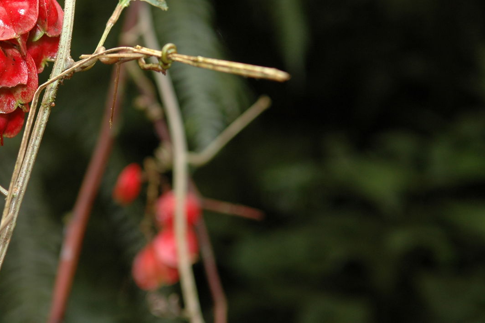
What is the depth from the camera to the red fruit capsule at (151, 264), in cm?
92.5
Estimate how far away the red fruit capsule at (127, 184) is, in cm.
93.1
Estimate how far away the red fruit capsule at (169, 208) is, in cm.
94.2
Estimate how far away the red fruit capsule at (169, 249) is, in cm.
90.6
